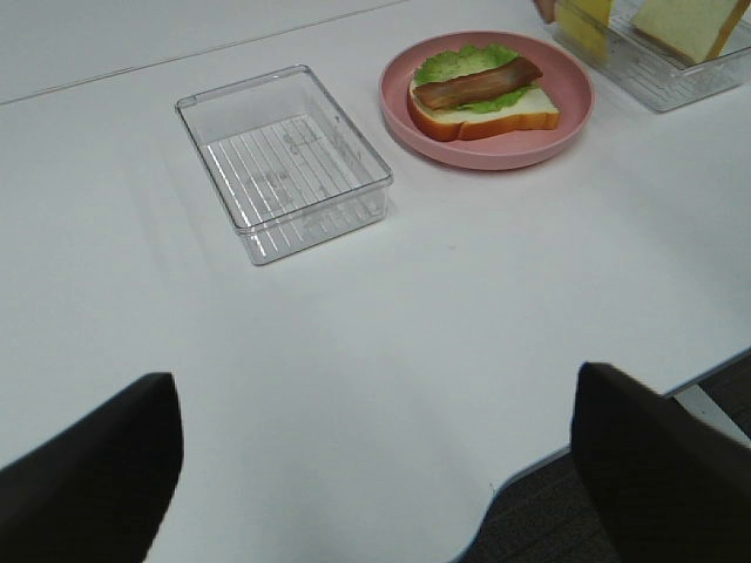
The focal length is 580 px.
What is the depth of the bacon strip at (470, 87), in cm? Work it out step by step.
True size ≈ 12.7 cm
Edge pixels: (421, 102), (539, 68)
Size in pixels = √((539 - 421)² + (102 - 68)²) = 123 px
Distance = focal length · true size / size in pixels = 580 · 12.7 / 123 = 59.9 cm
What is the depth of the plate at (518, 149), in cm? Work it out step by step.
True size ≈ 20.5 cm
Edge pixels: (380, 100), (593, 100)
Size in pixels = 593 - 380 = 213 px
Distance = focal length · true size / size in pixels = 580 · 20.5 / 213 = 55.8 cm
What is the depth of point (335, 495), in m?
0.348
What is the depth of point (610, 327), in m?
0.423
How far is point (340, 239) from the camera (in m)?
0.485
